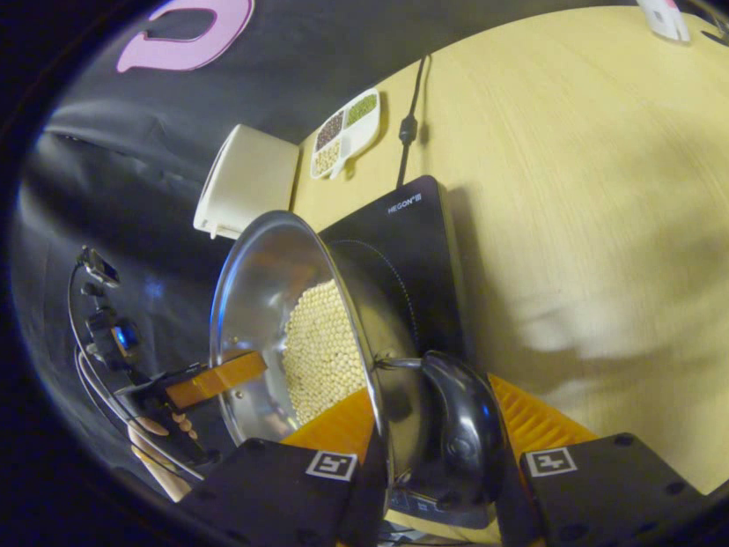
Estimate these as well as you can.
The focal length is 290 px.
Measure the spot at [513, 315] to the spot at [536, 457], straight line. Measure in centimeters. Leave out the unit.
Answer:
15.3
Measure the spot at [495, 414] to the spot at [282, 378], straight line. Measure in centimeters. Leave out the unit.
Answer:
25.1
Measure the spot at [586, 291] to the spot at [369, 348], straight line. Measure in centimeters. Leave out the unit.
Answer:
15.3
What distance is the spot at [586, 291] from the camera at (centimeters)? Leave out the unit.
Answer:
14.8
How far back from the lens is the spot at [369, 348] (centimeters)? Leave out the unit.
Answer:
11.2
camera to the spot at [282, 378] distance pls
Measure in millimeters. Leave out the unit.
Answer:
279
